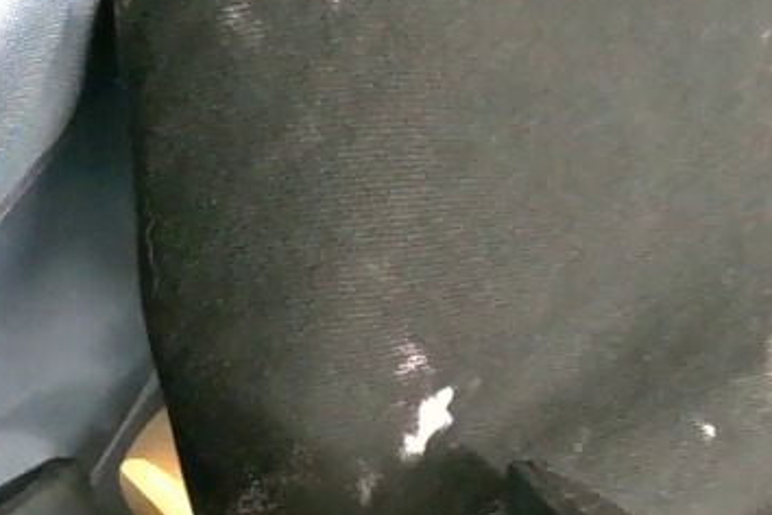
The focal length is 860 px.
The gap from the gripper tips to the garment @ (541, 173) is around 6.9 centimeters.
